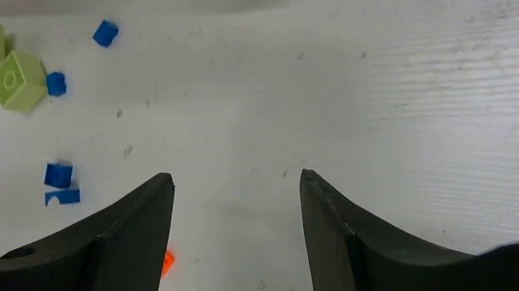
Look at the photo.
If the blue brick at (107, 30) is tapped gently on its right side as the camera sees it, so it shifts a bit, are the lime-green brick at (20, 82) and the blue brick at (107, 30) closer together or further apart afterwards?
closer together

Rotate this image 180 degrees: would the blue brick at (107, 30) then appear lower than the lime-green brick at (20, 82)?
yes

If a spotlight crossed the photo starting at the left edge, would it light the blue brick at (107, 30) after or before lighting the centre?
before

